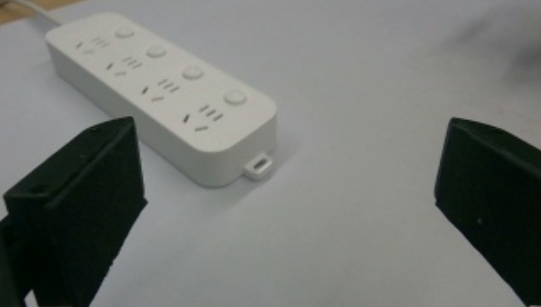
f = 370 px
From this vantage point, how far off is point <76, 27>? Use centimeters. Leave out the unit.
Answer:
29.7
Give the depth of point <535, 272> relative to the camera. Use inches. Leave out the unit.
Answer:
2.8
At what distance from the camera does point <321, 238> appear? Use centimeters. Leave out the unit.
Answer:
20.4
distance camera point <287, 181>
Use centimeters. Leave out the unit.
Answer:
23.3
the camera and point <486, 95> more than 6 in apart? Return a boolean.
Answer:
true
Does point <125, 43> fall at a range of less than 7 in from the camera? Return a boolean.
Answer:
false
